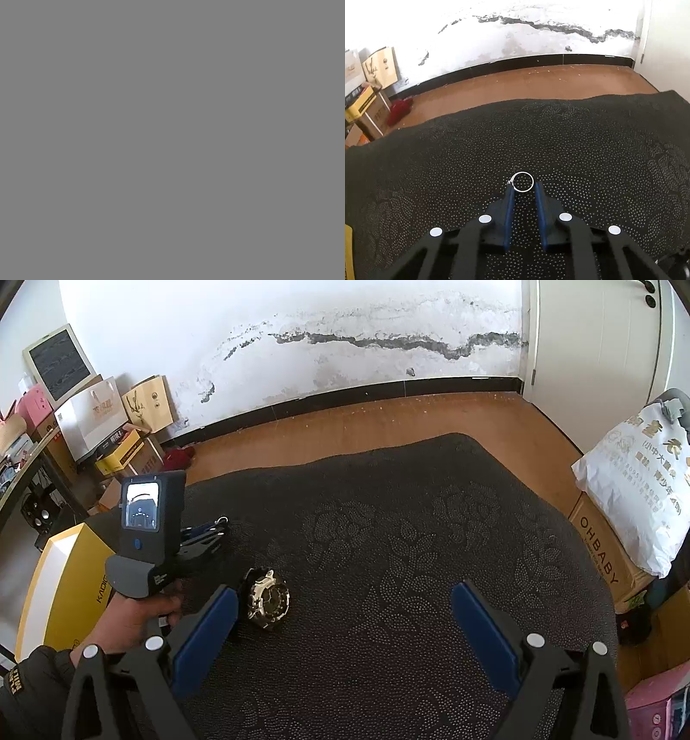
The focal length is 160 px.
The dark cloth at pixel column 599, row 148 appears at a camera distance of 5.8 inches.
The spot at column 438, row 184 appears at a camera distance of 5.5 inches.
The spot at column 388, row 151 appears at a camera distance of 7.0 inches.
